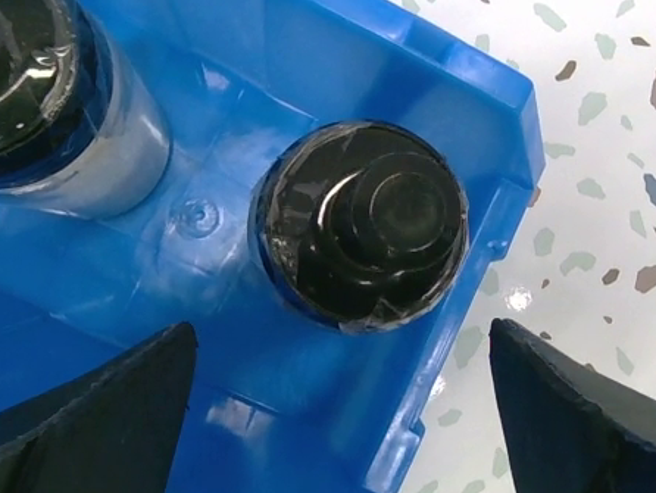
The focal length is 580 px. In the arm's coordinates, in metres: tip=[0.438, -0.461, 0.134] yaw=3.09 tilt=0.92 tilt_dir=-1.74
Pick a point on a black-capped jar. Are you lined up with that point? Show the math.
Black-capped jar: at (358, 221)
Where the gripper would land if lowered straight down: (344, 328)
Error right in the image ≈ 0.000 m
Error up in the image ≈ 0.026 m
Image right, in the arm's axes = (cos(yaw), sin(yaw)) = (cos(3.09), sin(3.09)) = (-0.999, 0.052)
Image up, in the arm's axes = (-sin(yaw), cos(yaw)) = (-0.052, -0.999)
Move = error right × image right + error up × image up = 0.000 × (-0.999, 0.052) + 0.026 × (-0.052, -0.999) = (-0.001, -0.026) m
Target = tip + move = (0.438, -0.461) + (-0.001, -0.026) = (0.437, -0.487) m
Distance to move = √((-0.001)² + (-0.026)²) = 0.026 m
Lined up (within 0.02 m)? 0.026 ≥ 0.02, so no
